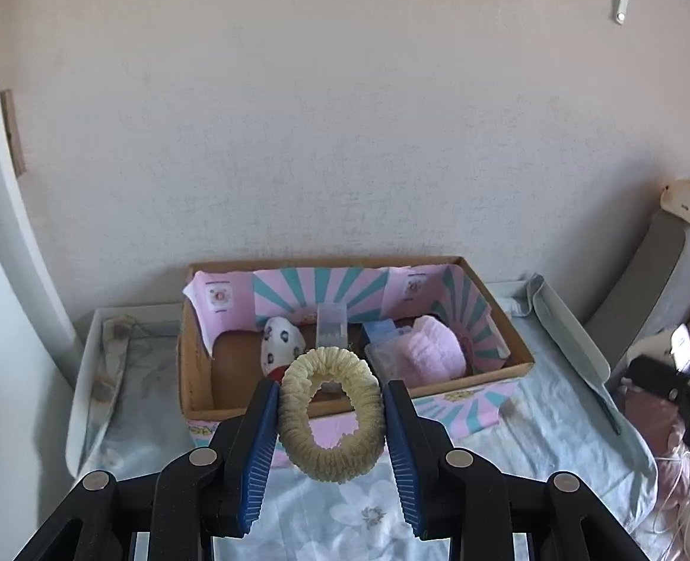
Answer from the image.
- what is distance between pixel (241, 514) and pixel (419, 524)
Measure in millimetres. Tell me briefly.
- Looks like 39 millimeters.
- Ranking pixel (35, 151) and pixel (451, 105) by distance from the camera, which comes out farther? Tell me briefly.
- My answer is pixel (451, 105).
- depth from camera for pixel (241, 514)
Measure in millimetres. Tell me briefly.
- The depth is 63 millimeters.
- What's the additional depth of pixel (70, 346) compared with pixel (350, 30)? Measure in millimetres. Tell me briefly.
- It's 60 millimeters deeper.
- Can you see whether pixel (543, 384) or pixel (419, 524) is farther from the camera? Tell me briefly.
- I'd go with pixel (543, 384).
